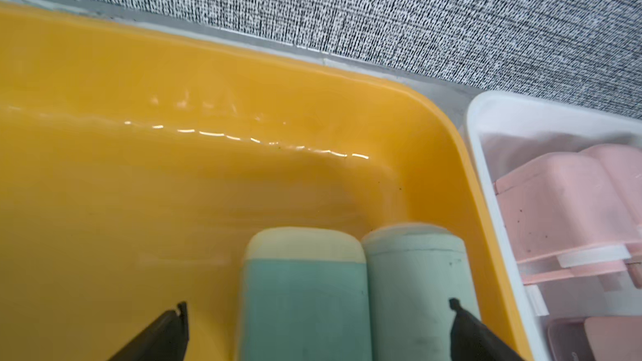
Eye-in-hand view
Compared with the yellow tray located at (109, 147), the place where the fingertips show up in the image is lower.
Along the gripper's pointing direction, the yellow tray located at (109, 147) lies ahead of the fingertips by 114mm.
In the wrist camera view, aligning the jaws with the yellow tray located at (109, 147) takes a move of 140mm left and 13mm up.
